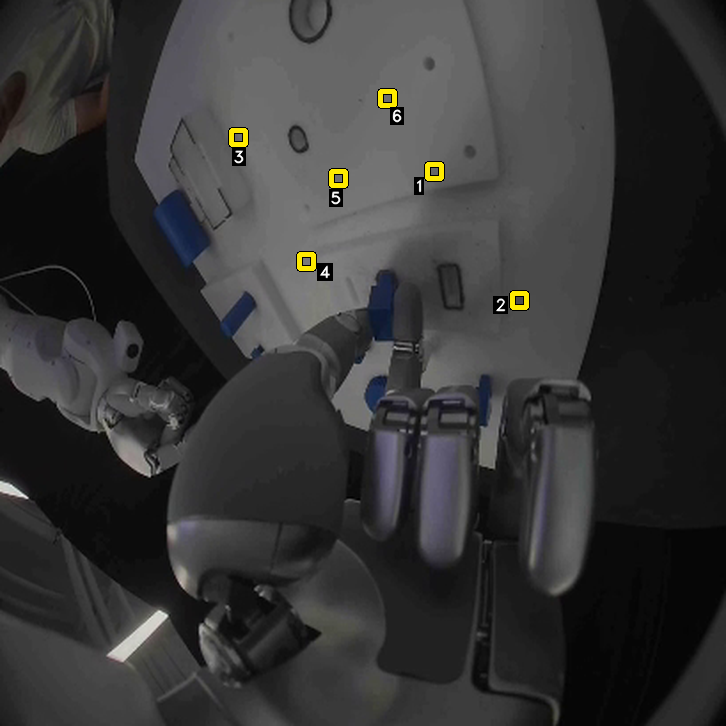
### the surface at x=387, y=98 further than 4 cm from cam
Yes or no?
yes

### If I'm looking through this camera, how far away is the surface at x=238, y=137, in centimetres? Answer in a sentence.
The z-distance from the camera to the surface at x=238, y=137 is 11.1 cm.

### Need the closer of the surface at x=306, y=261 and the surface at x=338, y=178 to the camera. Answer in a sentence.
Looking at the surface at x=306, y=261 and the surface at x=338, y=178, the camera sits closer to the surface at x=338, y=178.

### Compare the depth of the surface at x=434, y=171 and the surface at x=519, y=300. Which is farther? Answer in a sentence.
In this photo, of the surface at x=434, y=171 and the surface at x=519, y=300, the more distant one is the surface at x=519, y=300.

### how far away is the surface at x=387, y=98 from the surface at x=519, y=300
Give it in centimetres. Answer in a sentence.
Going straight from the surface at x=519, y=300 to the surface at x=387, y=98 covers 9.5 cm.

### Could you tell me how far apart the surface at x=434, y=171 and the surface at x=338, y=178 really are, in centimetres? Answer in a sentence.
distance from the surface at x=434, y=171 to the surface at x=338, y=178 is roughly 4.5 cm

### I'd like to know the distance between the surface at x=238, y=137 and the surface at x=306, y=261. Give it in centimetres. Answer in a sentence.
Measured point to point, the surface at x=238, y=137 and the surface at x=306, y=261 are 8.0 cm apart.

